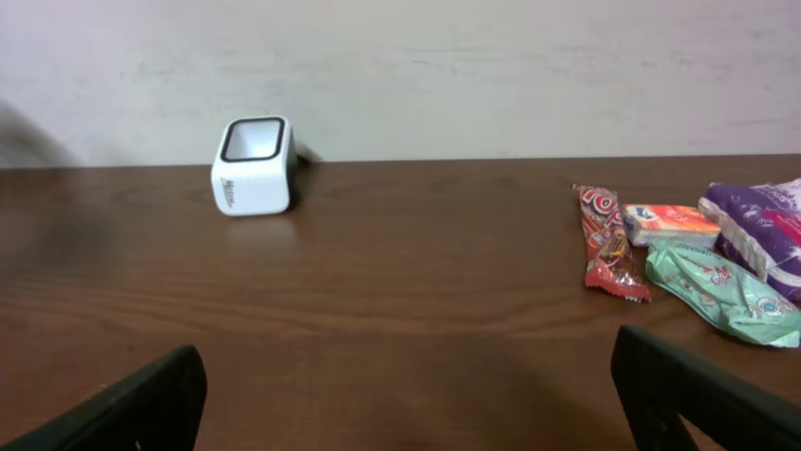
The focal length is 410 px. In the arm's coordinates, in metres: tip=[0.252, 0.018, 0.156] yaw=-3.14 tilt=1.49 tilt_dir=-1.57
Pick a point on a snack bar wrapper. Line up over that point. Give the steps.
Snack bar wrapper: at (735, 301)
Where the gripper would land: below the image
Gap right in the image ≈ 0.240 m
Gap up in the image ≈ 0.164 m
Image right, in the arm's axes = (cos(yaw), sin(yaw)) = (cos(-3.14), sin(-3.14)) = (-1.000, -0.002)
Image up, in the arm's axes = (-sin(yaw), cos(yaw)) = (0.002, -1.000)
Move = gap right × image right + gap up × image up = 0.240 × (-1.000, -0.002) + 0.164 × (0.002, -1.000) = (-0.240, -0.164) m
New position = tip + move = (0.252, 0.018) + (-0.240, -0.164) = (0.012, -0.146) m
Length of the move = √((-0.240)² + (-0.164)²) = 0.291 m
Already lined up (within 0.02 m)? 0.291 ≥ 0.02, so no
